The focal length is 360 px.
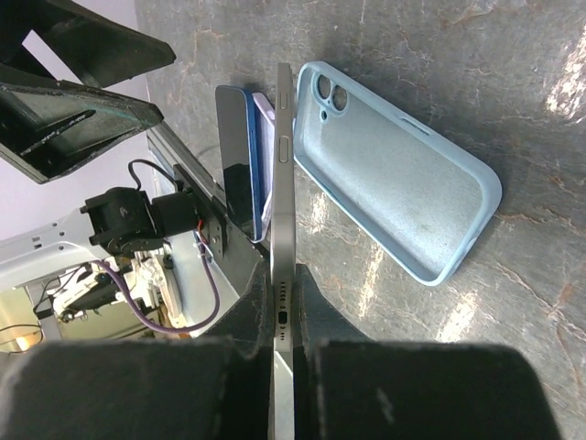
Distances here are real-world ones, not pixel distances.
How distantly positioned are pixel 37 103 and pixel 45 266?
13.25 inches

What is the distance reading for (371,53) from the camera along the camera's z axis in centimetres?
19.9

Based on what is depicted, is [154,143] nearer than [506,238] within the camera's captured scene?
No

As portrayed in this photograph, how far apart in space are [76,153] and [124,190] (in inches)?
11.33

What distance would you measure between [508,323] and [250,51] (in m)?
0.28

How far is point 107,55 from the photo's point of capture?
253mm

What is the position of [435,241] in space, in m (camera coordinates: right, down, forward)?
(0.079, 0.011, 0.196)

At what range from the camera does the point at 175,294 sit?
3.093 feet

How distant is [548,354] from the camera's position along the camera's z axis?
160 millimetres

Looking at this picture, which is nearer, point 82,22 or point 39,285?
point 82,22

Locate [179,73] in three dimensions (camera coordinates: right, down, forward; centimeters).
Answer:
(-15.1, -20.0, 48.3)

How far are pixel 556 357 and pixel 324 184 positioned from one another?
16.4 centimetres

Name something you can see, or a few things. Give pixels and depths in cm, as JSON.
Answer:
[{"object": "open case", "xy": [403, 183], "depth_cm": 20.6}, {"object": "phone", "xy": [285, 165], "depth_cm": 13.1}]

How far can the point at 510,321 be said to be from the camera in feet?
0.56

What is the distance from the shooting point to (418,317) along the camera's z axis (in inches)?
8.84

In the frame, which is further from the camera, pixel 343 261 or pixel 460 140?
pixel 343 261

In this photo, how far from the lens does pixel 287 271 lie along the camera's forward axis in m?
0.11

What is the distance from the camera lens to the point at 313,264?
317 mm
